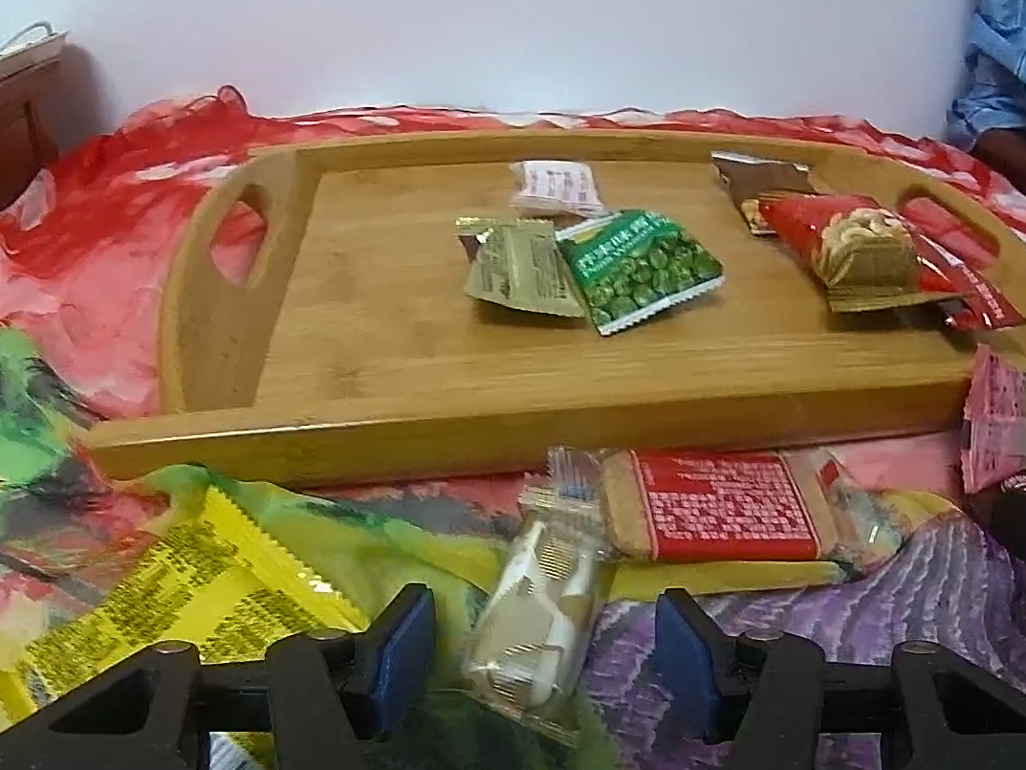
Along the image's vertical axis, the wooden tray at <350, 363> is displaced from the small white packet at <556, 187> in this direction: down.
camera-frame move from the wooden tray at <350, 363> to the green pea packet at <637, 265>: 9.5 centimetres to the right, 3.6 centimetres up and 1.8 centimetres forward
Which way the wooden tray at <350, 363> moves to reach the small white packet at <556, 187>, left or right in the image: right.
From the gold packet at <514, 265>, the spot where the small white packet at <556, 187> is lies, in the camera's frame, 1.6 centimetres to the right, 4.8 centimetres up and 5.1 centimetres forward.
